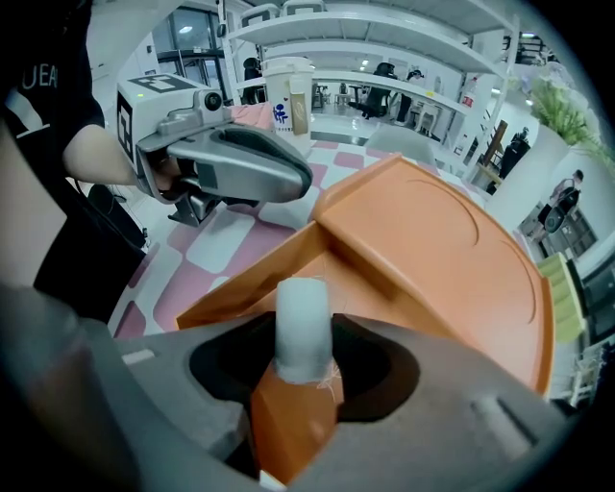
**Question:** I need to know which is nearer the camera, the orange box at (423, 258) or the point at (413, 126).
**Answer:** The orange box at (423, 258).

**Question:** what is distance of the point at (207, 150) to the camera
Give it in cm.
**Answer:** 8 cm.

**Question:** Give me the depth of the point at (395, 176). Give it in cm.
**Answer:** 12 cm.

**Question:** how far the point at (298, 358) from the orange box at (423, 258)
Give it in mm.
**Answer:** 97 mm.

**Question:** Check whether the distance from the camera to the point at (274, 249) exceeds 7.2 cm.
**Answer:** Yes.

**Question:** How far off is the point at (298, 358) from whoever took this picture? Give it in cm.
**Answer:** 7 cm.

